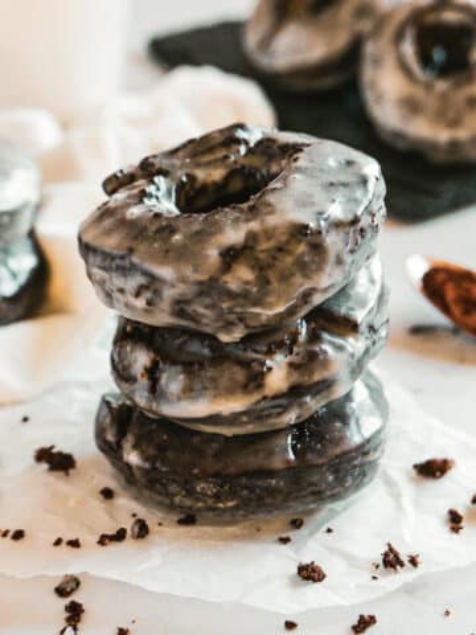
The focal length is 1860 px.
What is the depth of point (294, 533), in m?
0.52
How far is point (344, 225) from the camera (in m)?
0.49
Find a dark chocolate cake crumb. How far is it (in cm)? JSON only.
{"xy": [56, 459], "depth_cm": 54.6}
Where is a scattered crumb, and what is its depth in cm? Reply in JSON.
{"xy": [434, 467], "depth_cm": 53.7}
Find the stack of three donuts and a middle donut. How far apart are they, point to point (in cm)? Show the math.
Stack of three donuts: pixel (243, 323), depth ≈ 48.6 cm
Middle donut: pixel (254, 363), depth ≈ 49.7 cm
Offset in the image plane ≈ 1.1 cm
Depth offset = 49.7 - 48.6 = 1.1 cm
Total distance = √(offset in the image plane² + depth offset²) = √(1.1² + 1.1²) = 1.6 cm
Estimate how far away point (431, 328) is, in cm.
62.3
